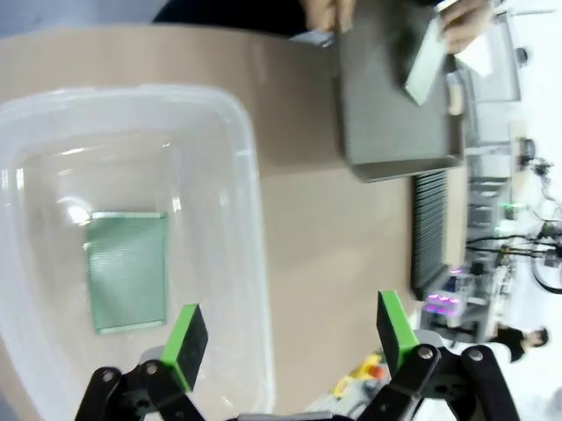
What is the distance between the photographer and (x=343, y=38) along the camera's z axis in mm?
284

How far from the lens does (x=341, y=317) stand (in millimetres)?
531

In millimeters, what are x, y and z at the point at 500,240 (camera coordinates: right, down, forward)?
(1723, 202, 2077)

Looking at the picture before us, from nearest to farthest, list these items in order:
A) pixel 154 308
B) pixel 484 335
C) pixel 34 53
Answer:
pixel 34 53 → pixel 154 308 → pixel 484 335

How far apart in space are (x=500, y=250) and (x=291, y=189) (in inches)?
95.24

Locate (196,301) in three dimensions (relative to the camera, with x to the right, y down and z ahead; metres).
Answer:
(-0.095, 0.096, 0.337)

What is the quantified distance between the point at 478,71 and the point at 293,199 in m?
1.14

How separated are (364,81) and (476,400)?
320mm

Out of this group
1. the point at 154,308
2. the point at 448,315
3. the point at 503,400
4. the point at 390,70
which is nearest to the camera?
the point at 503,400

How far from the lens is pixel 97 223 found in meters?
0.26

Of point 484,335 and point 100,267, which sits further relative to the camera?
point 484,335

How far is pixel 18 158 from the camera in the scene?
0.20 metres

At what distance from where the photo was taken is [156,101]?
0.693 feet

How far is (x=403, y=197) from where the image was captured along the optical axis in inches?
24.80

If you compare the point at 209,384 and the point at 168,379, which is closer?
the point at 168,379

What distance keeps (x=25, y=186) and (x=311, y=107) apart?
363 mm

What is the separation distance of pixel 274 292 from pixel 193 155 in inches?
8.33

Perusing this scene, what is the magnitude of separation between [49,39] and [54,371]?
0.32 metres

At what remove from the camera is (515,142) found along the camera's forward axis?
1.85 metres

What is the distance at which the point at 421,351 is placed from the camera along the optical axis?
0.10m

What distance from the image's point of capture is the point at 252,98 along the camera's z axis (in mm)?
362

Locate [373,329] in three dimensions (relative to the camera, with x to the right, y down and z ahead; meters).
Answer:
(0.193, 0.239, 0.616)

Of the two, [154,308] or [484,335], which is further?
[484,335]
